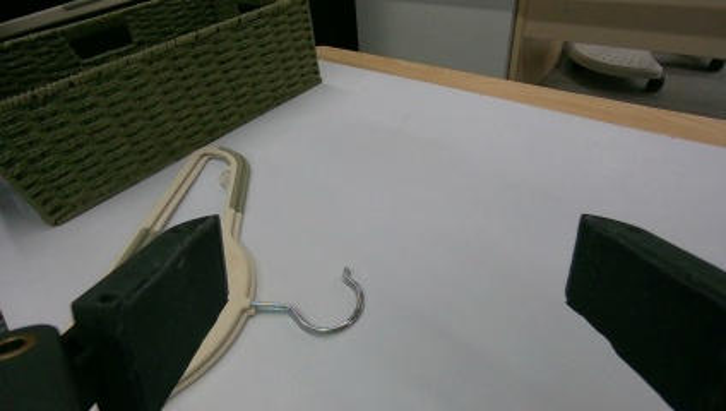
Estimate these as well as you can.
1. Which is farther out, the surface at [416, 17] or the surface at [584, 153]?
[a] the surface at [416, 17]
[b] the surface at [584, 153]
[a] the surface at [416, 17]
2. Give the depth of the surface at [81, 285] relative to the camera.
[a] 0.102 m
[b] 0.304 m
[c] 0.147 m
[d] 0.211 m
[b] 0.304 m
3. Which is the more distant of the surface at [372, 77] and the surface at [519, 273]?
[a] the surface at [372, 77]
[b] the surface at [519, 273]
[a] the surface at [372, 77]
4. The surface at [151, 309] — depth?
[a] 0.042 m
[b] 0.061 m
[c] 0.091 m
[d] 0.028 m
[b] 0.061 m
5. Tell me how far into the scene the surface at [557, 213] sits, measured from the camera.
[a] 0.301 m
[b] 0.614 m
[a] 0.301 m
